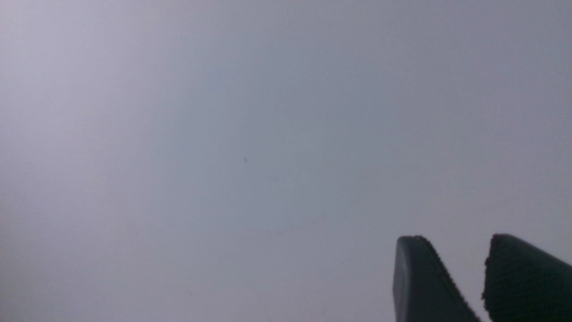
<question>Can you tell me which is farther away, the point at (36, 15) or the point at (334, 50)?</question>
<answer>the point at (36, 15)</answer>
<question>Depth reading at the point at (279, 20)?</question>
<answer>531mm</answer>
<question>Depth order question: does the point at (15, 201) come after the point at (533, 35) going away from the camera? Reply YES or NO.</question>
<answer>YES</answer>
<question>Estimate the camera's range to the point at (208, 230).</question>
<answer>593mm</answer>
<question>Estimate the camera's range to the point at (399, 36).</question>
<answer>493mm</answer>
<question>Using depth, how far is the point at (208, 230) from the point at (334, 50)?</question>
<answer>309mm</answer>
